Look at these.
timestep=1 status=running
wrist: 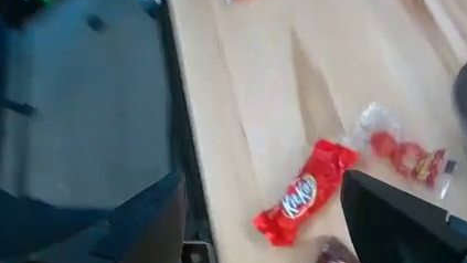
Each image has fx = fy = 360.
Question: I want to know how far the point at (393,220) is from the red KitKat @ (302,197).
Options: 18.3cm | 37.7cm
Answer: 18.3cm

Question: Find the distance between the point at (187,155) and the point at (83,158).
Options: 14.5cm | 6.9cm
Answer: 14.5cm

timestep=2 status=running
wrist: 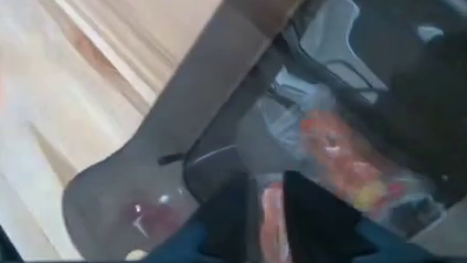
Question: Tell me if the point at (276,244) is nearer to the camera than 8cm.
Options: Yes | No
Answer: No

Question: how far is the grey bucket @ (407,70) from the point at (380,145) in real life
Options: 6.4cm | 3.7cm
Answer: 3.7cm

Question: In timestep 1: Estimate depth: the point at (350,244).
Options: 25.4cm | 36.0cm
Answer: 25.4cm

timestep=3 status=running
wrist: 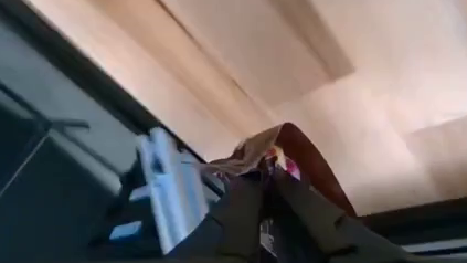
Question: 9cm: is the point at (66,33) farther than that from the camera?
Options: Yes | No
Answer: Yes

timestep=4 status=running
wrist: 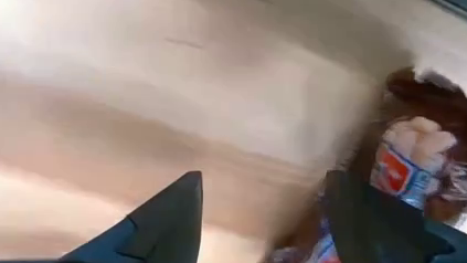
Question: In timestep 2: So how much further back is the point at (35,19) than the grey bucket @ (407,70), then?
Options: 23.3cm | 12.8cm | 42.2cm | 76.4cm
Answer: 12.8cm

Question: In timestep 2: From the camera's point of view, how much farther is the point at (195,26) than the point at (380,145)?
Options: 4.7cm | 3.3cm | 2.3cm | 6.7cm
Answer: 4.7cm

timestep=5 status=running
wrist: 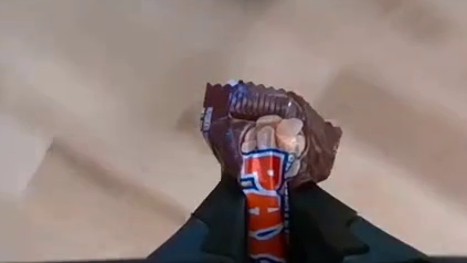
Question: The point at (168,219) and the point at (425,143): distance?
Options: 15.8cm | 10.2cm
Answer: 15.8cm

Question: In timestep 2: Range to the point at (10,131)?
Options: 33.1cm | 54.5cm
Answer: 33.1cm

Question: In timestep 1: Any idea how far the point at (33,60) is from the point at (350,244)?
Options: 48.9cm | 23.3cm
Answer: 48.9cm

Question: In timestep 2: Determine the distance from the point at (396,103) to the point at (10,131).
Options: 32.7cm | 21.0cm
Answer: 32.7cm

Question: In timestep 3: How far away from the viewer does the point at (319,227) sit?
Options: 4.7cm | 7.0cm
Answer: 7.0cm

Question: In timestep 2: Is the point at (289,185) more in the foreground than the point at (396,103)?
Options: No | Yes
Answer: Yes

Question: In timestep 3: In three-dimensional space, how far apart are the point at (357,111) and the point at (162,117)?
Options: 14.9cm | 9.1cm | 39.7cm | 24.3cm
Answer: 9.1cm

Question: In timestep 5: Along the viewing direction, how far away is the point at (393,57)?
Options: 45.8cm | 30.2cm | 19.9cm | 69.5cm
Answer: 19.9cm

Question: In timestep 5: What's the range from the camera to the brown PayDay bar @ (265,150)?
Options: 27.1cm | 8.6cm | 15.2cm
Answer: 8.6cm

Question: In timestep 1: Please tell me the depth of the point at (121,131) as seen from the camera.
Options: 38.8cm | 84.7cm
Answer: 38.8cm

